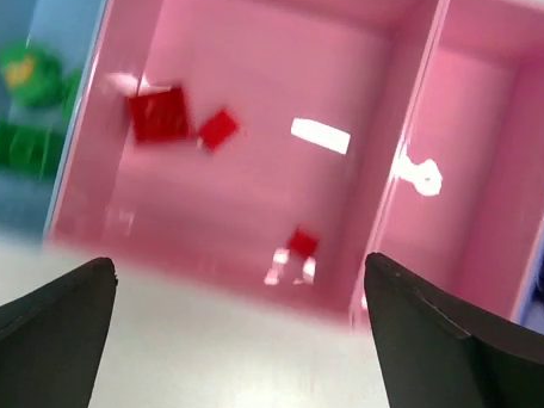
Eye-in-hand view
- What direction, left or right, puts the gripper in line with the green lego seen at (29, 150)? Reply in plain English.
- With respect to the fingers, the green lego seen at (29, 150) is located on the left.
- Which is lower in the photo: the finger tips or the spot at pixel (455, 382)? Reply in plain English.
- The spot at pixel (455, 382) is lower in the photo.
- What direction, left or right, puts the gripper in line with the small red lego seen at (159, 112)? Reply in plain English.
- With respect to the fingers, the small red lego seen at (159, 112) is located on the left.
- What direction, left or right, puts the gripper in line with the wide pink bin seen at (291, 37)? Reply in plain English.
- With respect to the fingers, the wide pink bin seen at (291, 37) is located on the right.
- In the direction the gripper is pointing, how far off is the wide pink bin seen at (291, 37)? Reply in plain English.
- The approach-axis offset between the TCP and the wide pink bin seen at (291, 37) is 177 millimeters.
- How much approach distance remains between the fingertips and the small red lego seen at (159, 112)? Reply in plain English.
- In the gripper's forward direction, the gap from the tips to the small red lego seen at (159, 112) measures 128 millimeters.
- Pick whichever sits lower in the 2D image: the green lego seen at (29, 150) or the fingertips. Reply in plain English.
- In the 2D image, the fingertips appear lower than the green lego seen at (29, 150).
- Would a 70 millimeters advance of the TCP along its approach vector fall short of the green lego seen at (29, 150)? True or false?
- True.
